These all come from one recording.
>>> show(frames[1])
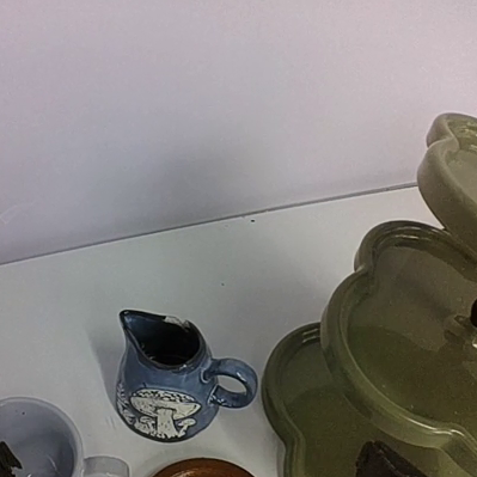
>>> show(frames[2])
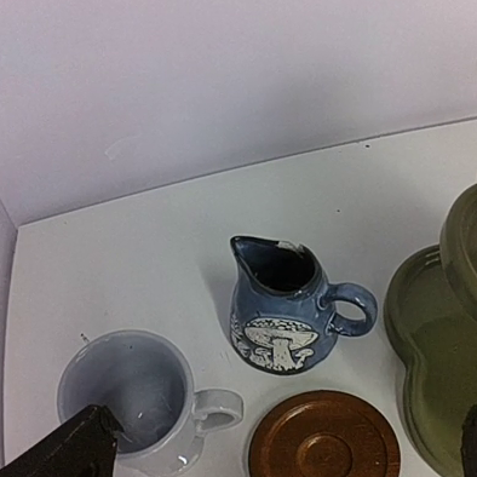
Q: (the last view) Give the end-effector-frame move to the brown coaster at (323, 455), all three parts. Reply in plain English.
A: Should be 0.024 meters to the right, 0.181 meters down and 0.109 meters forward.
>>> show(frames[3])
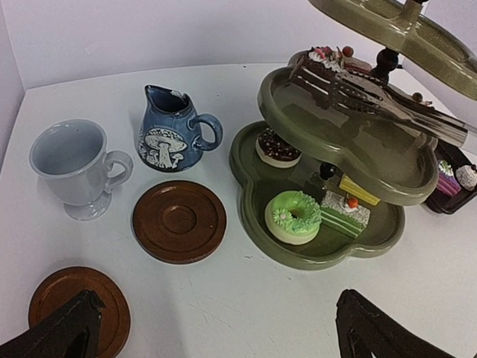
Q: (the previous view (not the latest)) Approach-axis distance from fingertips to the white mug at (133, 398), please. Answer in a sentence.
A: The white mug at (133, 398) is 0.123 meters ahead.
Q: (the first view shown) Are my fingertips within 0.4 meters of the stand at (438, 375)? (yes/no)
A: yes
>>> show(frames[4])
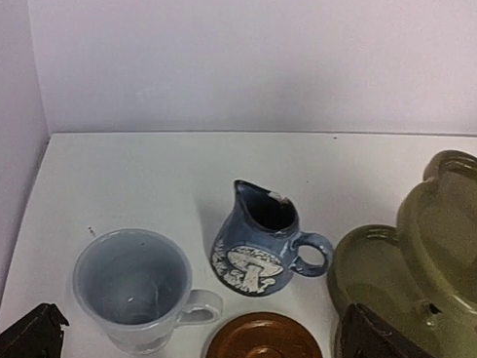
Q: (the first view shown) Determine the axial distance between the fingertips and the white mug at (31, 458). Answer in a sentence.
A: The white mug at (31, 458) is 0.117 meters ahead.
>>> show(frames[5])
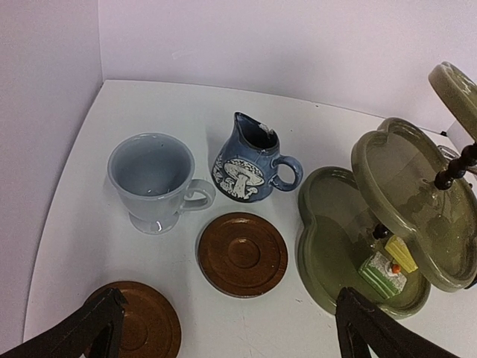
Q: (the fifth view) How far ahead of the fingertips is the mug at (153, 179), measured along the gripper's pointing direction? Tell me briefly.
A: Approximately 0.204 meters.
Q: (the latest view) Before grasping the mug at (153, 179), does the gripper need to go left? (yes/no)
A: yes
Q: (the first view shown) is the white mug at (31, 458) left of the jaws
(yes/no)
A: yes
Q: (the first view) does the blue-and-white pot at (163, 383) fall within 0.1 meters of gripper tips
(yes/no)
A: no
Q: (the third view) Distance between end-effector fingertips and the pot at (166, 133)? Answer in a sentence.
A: The fingertips are 0.271 meters from the pot at (166, 133).
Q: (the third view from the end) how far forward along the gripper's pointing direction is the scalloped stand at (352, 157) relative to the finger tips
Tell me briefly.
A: Approximately 0.146 meters.
